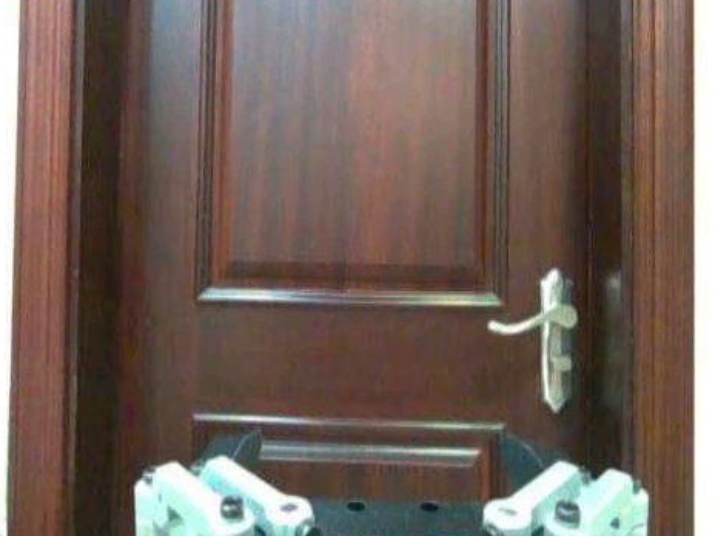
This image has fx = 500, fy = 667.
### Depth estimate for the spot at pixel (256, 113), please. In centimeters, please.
approx. 71.4 centimeters

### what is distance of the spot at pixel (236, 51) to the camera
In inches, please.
approx. 28.3 inches

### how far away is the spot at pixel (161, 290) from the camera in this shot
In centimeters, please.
approx. 70.5 centimeters

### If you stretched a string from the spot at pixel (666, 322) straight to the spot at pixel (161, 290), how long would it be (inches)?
approx. 25.7 inches

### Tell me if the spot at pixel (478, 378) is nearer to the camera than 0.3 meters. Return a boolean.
false

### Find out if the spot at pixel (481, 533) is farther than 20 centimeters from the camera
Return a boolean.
false

